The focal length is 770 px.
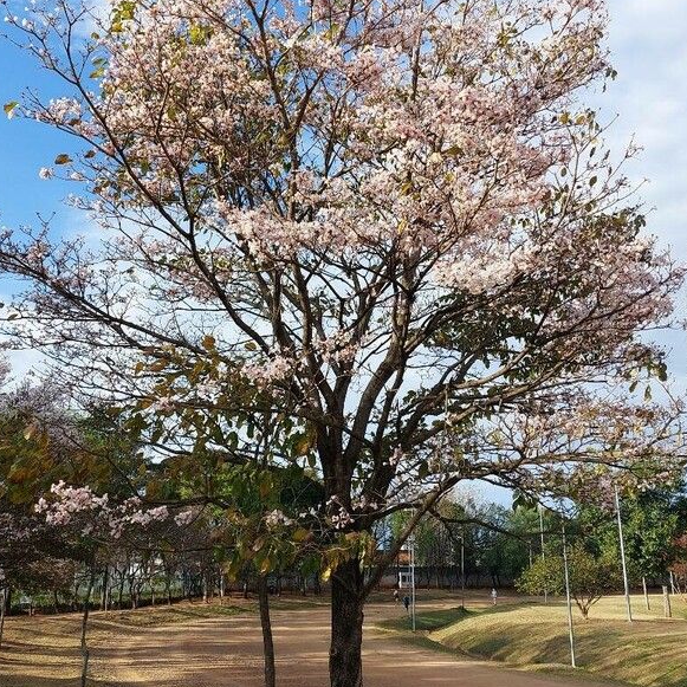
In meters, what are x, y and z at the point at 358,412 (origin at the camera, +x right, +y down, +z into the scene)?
(0.17, 0.74, 8.36)

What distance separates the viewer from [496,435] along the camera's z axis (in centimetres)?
693

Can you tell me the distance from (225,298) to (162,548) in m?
2.55

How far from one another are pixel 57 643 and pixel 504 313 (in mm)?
31018

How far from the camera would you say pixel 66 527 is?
15582 mm

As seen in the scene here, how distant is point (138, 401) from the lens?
6644 millimetres

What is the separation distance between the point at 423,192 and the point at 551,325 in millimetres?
2442

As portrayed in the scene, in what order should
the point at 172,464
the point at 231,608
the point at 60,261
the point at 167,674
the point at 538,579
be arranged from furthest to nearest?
the point at 231,608
the point at 538,579
the point at 167,674
the point at 60,261
the point at 172,464

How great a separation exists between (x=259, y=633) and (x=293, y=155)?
36421 millimetres

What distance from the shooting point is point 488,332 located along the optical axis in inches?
316

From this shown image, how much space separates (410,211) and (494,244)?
126 cm

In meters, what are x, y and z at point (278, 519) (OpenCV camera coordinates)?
(-0.52, 1.41, 6.18)

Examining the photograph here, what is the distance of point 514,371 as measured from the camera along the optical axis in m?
7.93

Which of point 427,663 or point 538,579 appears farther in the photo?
point 538,579

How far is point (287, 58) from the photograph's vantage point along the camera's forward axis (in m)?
7.26

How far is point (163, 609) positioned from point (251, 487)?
5028 cm

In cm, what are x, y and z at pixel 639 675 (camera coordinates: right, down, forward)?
(973, 1094, 2546)

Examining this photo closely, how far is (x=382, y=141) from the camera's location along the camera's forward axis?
294 inches

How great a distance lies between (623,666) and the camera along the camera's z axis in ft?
88.9

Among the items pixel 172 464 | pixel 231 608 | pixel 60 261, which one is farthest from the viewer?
pixel 231 608

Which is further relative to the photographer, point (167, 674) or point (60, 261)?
point (167, 674)

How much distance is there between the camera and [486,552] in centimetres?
7766

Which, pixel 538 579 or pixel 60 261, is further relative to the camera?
pixel 538 579
